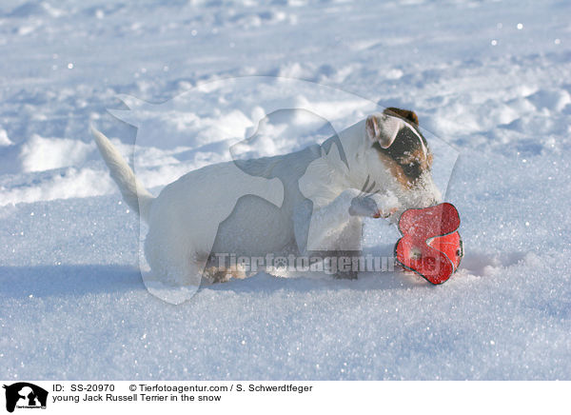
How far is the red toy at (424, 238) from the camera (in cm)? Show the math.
Endpoints: (437, 204), (436, 285)
Actual span: about 9.0 cm
Apparent span = sqrt((437 - 436)^2 + (285 - 204)^2) = 81 px
Focal length: about 2650 px
Distance = focal length * actual span / apparent span = 2650 * 9.0 / 81 = 294.4 cm
